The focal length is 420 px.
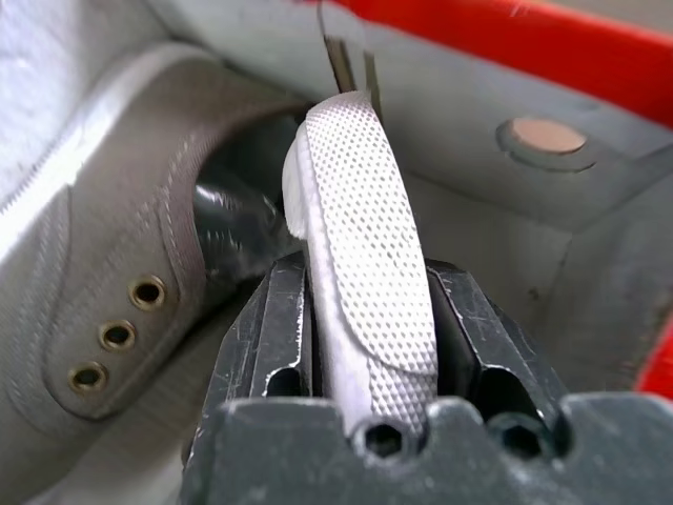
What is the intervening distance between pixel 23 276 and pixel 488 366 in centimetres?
9.6

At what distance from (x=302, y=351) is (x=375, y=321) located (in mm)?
12

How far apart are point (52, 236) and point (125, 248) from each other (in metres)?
0.017

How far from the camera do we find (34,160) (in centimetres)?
10.4

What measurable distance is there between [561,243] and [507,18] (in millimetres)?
69

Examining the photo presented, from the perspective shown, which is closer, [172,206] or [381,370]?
[381,370]

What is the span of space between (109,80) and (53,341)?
0.072 metres

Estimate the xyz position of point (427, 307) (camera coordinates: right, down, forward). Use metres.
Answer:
(0.015, 0.009, 0.064)

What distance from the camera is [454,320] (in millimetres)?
64

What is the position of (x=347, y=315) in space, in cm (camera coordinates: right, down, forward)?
(0.2, 0.9, 6.3)

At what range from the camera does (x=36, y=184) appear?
0.330 feet

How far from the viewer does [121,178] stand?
10.0 centimetres

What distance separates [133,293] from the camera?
9.3 cm

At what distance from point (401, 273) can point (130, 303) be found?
0.208 feet

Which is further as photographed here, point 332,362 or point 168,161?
point 168,161

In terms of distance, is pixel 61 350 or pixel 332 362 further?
pixel 61 350

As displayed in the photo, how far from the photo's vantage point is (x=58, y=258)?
0.093m

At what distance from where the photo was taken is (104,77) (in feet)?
0.381

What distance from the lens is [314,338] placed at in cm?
6.7

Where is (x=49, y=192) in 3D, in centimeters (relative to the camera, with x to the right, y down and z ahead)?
(-6.8, -1.5, 9.9)

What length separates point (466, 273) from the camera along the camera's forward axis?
7.4 centimetres
